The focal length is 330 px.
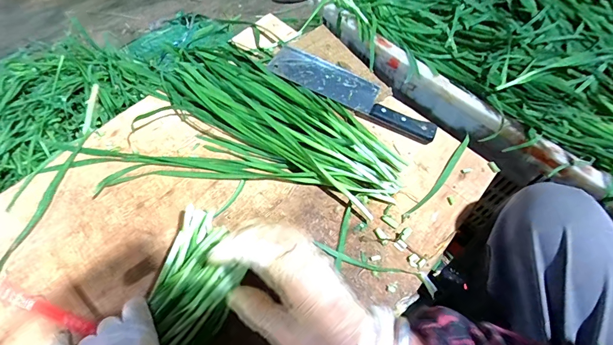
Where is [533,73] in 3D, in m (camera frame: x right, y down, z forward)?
(0.327, -0.142, 0.480)

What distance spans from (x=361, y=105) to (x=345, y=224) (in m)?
0.18

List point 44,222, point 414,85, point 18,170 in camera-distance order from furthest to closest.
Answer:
point 18,170
point 414,85
point 44,222

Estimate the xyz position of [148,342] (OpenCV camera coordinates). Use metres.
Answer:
(-0.131, 0.141, 0.277)

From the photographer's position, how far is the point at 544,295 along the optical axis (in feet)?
1.11

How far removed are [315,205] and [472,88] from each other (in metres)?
0.30

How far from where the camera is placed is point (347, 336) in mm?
250

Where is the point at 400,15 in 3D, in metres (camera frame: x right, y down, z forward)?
(0.166, -0.277, 0.589)

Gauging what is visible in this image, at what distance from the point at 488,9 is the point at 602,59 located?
181mm

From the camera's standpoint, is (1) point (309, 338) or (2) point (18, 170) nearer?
(1) point (309, 338)

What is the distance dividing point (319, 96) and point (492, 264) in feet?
1.03

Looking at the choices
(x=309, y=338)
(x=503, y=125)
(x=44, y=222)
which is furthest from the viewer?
(x=503, y=125)

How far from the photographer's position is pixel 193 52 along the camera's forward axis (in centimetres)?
52.1

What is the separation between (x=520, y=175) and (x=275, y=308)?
478 millimetres

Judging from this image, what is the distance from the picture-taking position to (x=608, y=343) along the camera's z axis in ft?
1.00

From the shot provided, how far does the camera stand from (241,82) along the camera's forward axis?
19.01 inches

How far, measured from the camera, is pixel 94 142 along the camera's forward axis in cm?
45.5

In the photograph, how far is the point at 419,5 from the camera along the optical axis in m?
0.59

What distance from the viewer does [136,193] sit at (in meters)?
0.43

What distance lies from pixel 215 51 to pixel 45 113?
0.38m

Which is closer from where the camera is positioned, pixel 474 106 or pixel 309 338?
pixel 309 338

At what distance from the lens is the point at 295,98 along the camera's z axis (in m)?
0.47
